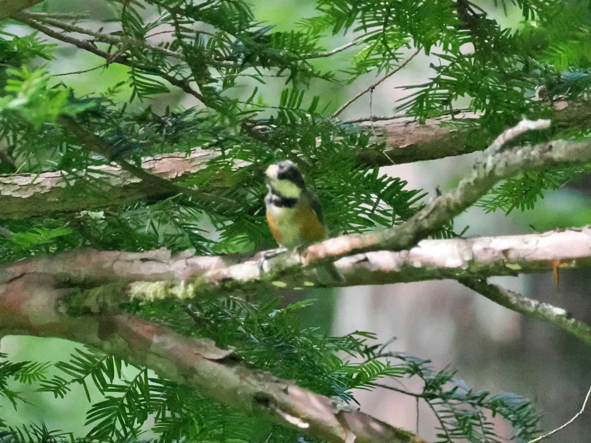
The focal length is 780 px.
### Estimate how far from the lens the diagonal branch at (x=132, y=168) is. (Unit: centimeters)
68.0 cm

